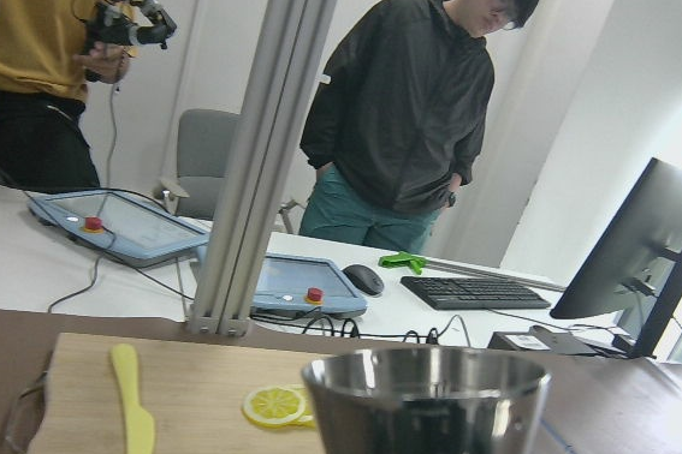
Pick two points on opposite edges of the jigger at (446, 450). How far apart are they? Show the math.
True span ≈ 7.8 cm
Opposite edges: (325, 450), (528, 450)
Span in pixels = 528 - 325 = 203 px
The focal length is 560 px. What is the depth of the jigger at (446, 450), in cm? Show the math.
Distance = focal length · true span / span in pixels = 560 · 7.8 / 203 = 21.5 cm
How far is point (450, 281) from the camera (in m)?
1.416
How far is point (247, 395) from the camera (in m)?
0.542
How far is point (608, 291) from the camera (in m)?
1.104
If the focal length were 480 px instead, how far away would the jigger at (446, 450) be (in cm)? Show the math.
Distance = focal length · true span / span in pixels = 480 · 7.8 / 203 = 18.4 cm
